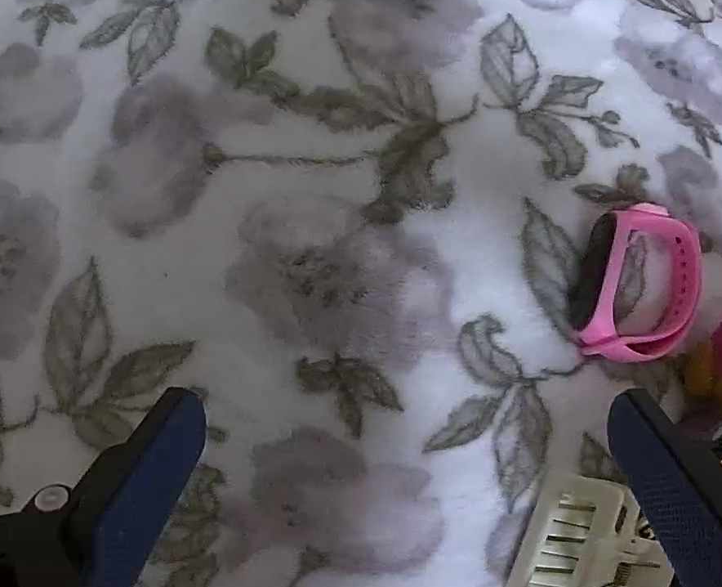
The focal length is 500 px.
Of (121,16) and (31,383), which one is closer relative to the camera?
(31,383)

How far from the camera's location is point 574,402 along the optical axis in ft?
0.540

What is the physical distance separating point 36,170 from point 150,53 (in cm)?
6.7

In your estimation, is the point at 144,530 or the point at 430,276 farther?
the point at 430,276

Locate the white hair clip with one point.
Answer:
[577, 548]

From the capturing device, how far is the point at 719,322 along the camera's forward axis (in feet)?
0.568

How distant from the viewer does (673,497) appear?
0.249ft

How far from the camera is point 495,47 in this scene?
0.610ft

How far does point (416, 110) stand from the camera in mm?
179

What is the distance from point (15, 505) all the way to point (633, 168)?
0.281 m

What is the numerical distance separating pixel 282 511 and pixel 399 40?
18.1 centimetres

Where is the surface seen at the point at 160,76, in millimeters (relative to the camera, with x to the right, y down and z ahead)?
(-81, -84, 174)

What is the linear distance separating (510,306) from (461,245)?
0.027m

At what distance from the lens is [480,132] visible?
17.9cm

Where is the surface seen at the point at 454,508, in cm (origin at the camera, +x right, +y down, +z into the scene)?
(3.0, 7.3, 15.6)

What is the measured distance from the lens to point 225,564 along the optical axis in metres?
0.148

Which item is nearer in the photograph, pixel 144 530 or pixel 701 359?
pixel 144 530

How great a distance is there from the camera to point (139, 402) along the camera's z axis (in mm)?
155
